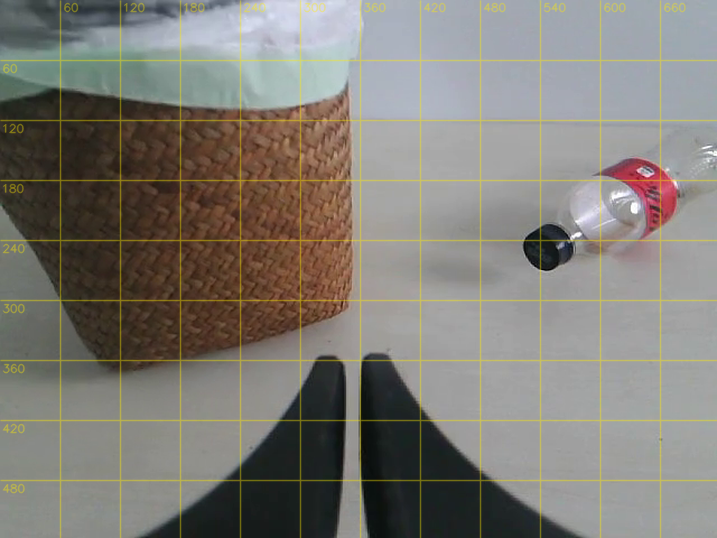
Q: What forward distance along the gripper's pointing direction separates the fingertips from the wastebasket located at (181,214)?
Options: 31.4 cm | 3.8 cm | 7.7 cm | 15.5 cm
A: 15.5 cm
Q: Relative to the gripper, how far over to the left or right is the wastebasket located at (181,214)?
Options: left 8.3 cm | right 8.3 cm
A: left 8.3 cm
